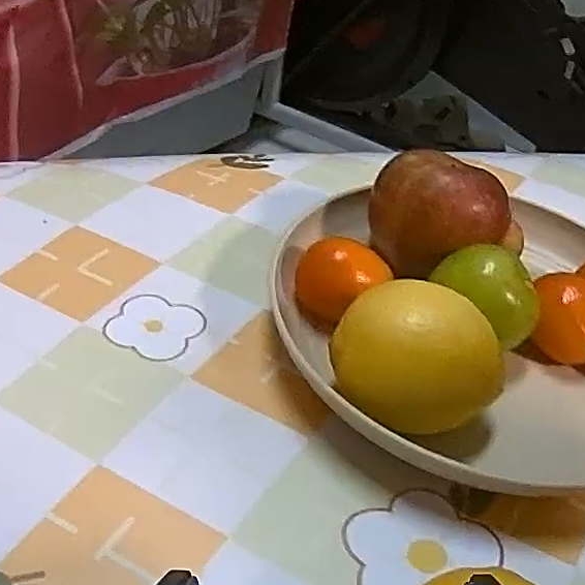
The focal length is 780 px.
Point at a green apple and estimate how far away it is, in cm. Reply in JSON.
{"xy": [488, 275], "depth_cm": 30.0}
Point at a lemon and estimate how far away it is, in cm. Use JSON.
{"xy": [413, 349], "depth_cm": 26.1}
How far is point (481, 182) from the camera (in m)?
0.33
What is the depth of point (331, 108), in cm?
139.2
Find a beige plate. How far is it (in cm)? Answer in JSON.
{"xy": [562, 429], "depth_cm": 30.9}
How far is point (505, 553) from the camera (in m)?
0.27
